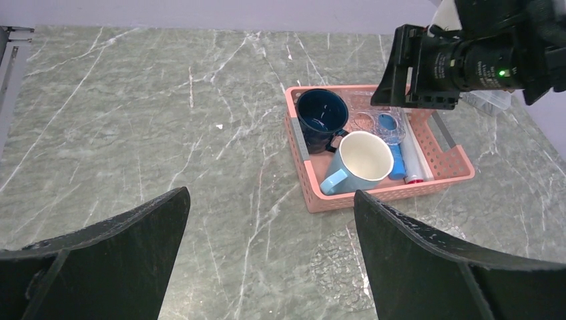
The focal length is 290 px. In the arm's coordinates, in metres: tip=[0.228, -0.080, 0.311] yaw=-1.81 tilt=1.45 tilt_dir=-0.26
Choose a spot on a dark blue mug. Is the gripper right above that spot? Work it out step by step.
Dark blue mug: at (321, 106)
Spot straight below the gripper: (231, 286)
Gap right in the picture ≈ 0.123 m
Gap up in the picture ≈ 0.293 m
Picture right, in the arm's axes = (cos(yaw), sin(yaw)) = (cos(-1.81), sin(-1.81)) = (-0.237, -0.972)
Picture up, in the arm's axes = (-sin(yaw), cos(yaw)) = (0.972, -0.237)
Move = gap right × picture right + gap up × picture up = 0.123 × (-0.237, -0.972) + 0.293 × (0.972, -0.237) = (0.256, -0.189) m
Target = tip + move = (0.228, -0.080) + (0.256, -0.189) = (0.484, -0.269) m
Distance to move = √(0.256² + (-0.189)²) = 0.318 m
Lined up (within 0.02 m)? 0.318 ≥ 0.02, so no
